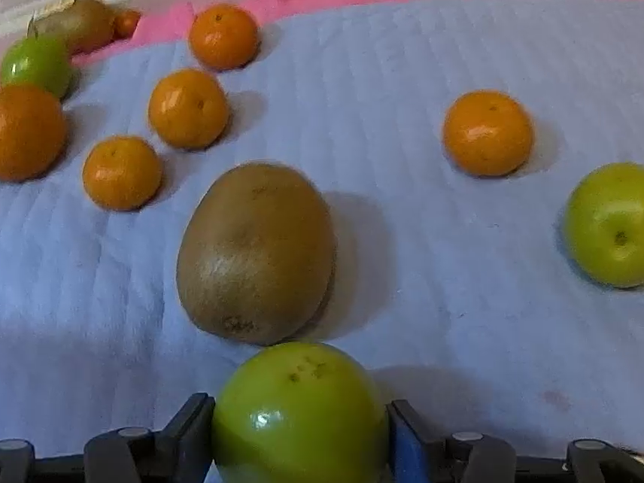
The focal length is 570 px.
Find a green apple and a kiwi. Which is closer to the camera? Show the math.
Green apple: pixel (298, 422), depth ≈ 12.4 cm
Kiwi: pixel (256, 252), depth ≈ 18.5 cm
Compare the depths: 12.4 < 18.5
Closer: green apple
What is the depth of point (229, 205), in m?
0.20
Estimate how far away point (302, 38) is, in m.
0.33
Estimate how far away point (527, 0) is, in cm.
32.2
